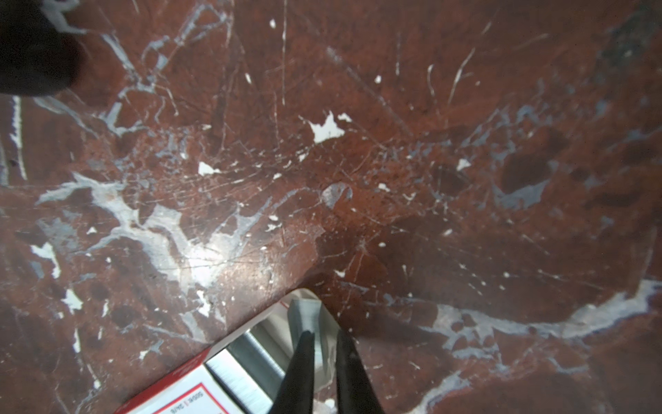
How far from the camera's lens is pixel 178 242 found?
0.333 feet

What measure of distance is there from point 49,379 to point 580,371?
0.26 meters

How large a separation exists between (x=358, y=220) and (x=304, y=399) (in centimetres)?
5.7

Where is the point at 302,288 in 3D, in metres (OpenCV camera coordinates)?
(-0.009, 0.033, 0.102)

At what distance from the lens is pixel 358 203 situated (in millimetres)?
92

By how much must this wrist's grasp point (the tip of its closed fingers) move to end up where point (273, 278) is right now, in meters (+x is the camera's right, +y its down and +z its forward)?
(-0.020, -0.022, 0.008)

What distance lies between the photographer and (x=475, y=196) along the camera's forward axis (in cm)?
8.8

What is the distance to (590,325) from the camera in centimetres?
9.7

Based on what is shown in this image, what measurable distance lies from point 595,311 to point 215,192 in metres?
0.16

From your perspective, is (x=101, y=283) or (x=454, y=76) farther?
(x=101, y=283)

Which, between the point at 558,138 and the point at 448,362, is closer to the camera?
the point at 558,138

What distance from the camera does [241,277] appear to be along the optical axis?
10.3 cm

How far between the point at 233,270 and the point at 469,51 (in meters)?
0.12

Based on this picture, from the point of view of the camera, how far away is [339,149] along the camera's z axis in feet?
0.29

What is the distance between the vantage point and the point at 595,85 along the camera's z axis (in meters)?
0.08

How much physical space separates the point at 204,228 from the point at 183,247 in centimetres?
1.3

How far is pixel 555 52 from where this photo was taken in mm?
76

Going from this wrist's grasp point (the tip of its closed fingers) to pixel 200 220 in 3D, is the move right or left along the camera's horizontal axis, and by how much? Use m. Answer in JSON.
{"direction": "left", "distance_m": 0.050}

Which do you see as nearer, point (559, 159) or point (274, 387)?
point (559, 159)

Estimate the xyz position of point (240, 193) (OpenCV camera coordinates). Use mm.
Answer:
(-33, -6, 94)

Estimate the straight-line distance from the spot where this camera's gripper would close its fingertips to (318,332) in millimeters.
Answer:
6

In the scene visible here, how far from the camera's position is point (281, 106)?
0.282 feet

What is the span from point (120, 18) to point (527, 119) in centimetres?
14.8

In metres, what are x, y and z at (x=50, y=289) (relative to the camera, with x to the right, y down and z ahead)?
(-0.131, 0.036, 0.112)

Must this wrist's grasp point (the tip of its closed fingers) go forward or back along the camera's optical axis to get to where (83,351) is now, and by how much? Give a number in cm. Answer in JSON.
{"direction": "forward", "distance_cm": 2.4}
